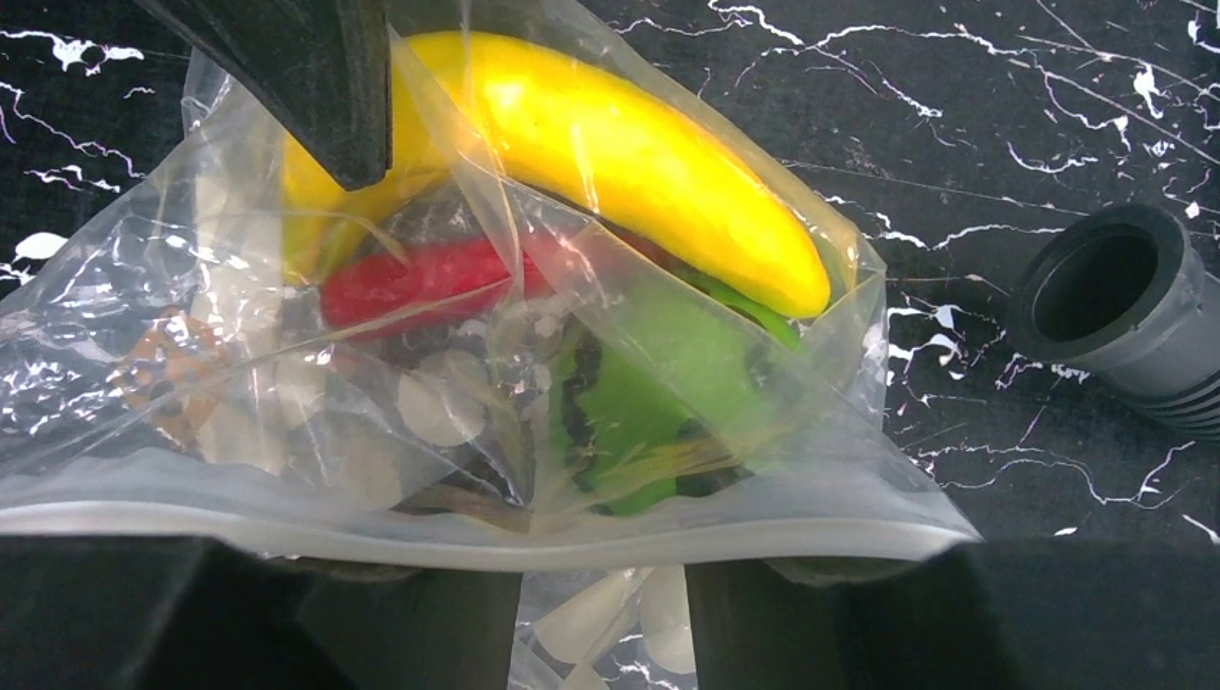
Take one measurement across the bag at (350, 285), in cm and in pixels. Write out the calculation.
Physical size ≈ 29.7 cm
Edges: (25, 285), (884, 285)
Size in pixels = 884 - 25 = 859 px
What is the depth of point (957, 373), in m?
0.25
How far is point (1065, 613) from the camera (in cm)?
3.1
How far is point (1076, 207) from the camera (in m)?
0.25
